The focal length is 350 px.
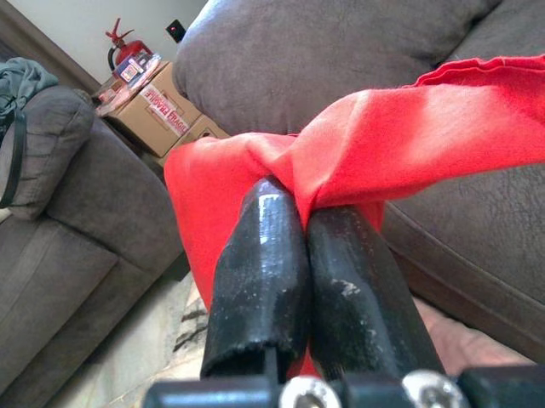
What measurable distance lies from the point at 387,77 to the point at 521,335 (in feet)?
0.802

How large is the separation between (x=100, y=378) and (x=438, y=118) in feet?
3.942

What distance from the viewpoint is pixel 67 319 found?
86.9cm

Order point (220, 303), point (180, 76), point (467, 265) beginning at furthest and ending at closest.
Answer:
point (180, 76) > point (467, 265) > point (220, 303)

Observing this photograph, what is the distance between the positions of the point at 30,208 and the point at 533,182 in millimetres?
869

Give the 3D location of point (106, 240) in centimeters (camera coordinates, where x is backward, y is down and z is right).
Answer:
(-86.7, 10.5, -41.7)

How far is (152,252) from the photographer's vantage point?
3.070 feet

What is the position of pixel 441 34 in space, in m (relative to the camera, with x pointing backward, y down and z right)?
(-0.315, -0.154, 0.160)

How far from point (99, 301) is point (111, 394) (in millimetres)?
269

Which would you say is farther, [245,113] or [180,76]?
[180,76]

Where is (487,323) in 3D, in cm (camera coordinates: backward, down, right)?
(-30.4, 11.2, 19.6)

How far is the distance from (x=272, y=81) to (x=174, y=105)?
2.669 feet

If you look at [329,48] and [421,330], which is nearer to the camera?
[421,330]

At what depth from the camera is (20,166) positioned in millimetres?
693

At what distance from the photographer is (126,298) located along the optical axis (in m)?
0.949

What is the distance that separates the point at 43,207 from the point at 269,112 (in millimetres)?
689

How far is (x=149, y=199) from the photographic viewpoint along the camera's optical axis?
0.888 metres

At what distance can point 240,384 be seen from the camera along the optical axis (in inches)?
1.97

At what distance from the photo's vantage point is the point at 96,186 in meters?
0.819

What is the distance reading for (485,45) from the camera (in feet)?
0.944

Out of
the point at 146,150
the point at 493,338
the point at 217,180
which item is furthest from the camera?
the point at 146,150

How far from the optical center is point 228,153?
0.379ft

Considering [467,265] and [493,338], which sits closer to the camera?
[467,265]
